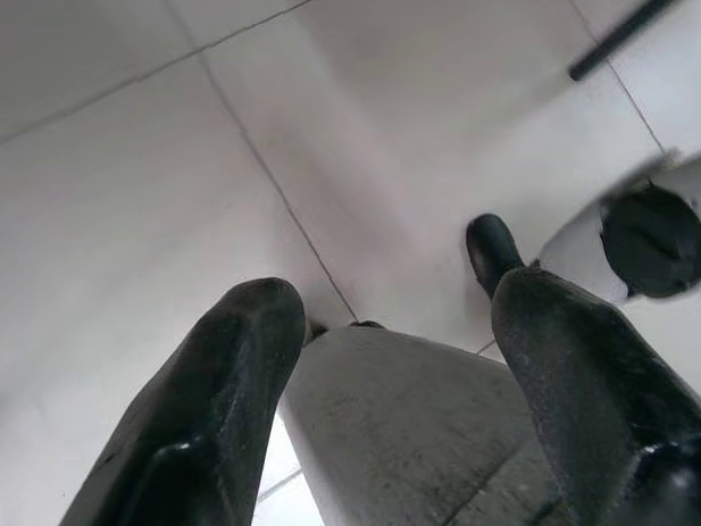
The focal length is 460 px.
Which of the spot at pixel 464,205 or the spot at pixel 666,275 is the shorter distance from the camera? Format: JSON
=> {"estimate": "spot at pixel 666,275"}
In terms of distance to the camera, which is greater: the spot at pixel 657,361 or the spot at pixel 234,64? Format: JSON
=> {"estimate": "spot at pixel 234,64"}
How much more depth does the spot at pixel 193,22 have than the spot at pixel 569,226? Measure in mm. A rough figure will do. Format: JSON
=> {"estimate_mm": 236}
Can you tell how far the spot at pixel 327,315 is from the camera? Measure in mm. A rough figure will do. Format: JSON
=> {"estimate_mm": 635}
How far is the spot at pixel 464,205 from the spot at pixel 666,275? Measure in mm. A rough figure will do. Format: JSON
=> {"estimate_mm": 393}
